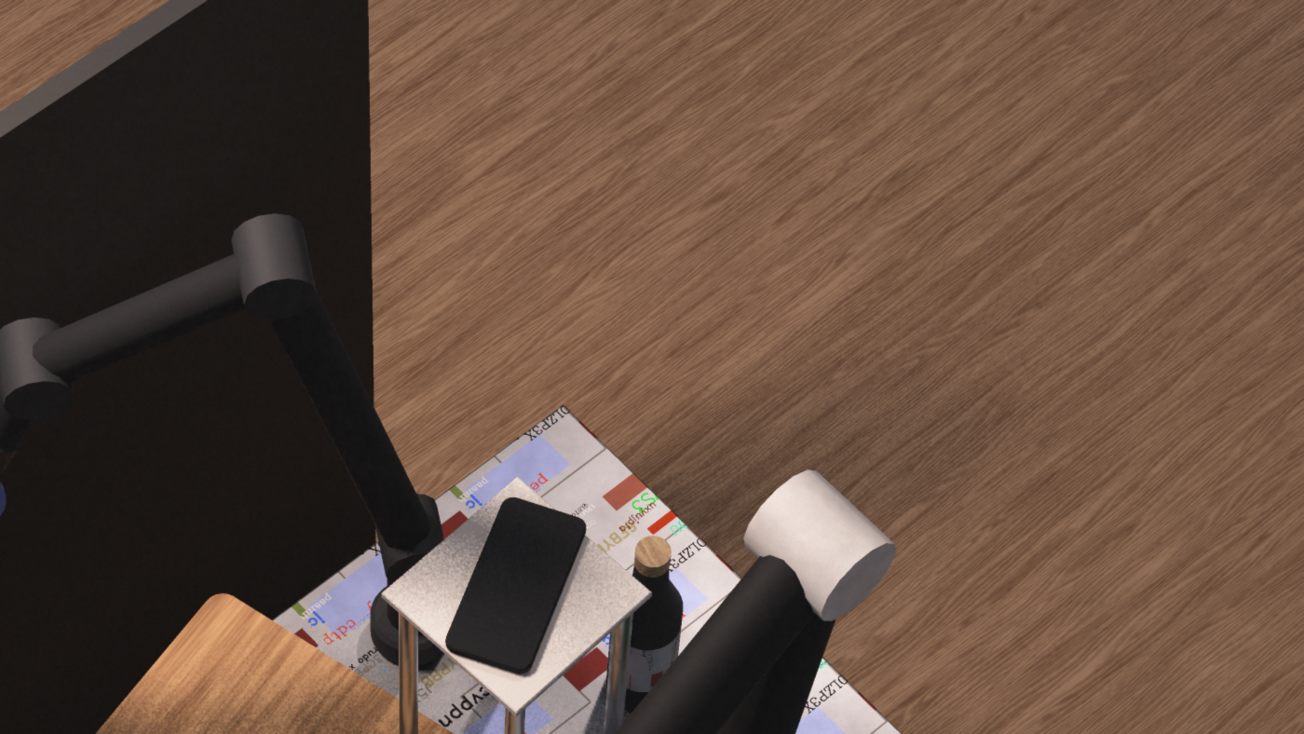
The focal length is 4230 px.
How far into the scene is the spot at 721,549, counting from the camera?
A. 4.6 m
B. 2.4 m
A. 4.6 m
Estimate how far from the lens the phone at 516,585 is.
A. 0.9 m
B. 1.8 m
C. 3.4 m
C. 3.4 m
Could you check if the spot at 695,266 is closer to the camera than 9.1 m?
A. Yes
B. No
A. Yes
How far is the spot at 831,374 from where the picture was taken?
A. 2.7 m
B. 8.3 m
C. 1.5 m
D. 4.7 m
D. 4.7 m
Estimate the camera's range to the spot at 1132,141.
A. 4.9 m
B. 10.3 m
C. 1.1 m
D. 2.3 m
A. 4.9 m
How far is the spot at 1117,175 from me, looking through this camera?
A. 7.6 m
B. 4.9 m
B. 4.9 m
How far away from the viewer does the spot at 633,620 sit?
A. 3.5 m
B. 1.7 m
A. 3.5 m
